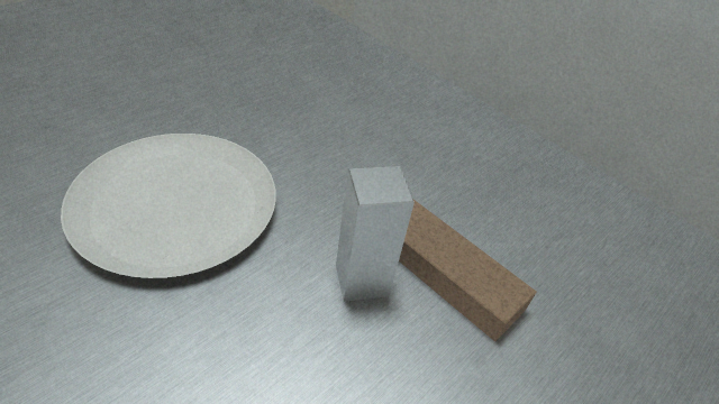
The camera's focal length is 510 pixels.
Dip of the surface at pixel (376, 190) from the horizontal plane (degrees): 0 degrees
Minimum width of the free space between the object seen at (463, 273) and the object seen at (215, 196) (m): 0.069 m
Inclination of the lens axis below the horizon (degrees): 45 degrees
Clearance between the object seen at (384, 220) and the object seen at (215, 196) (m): 0.061 m
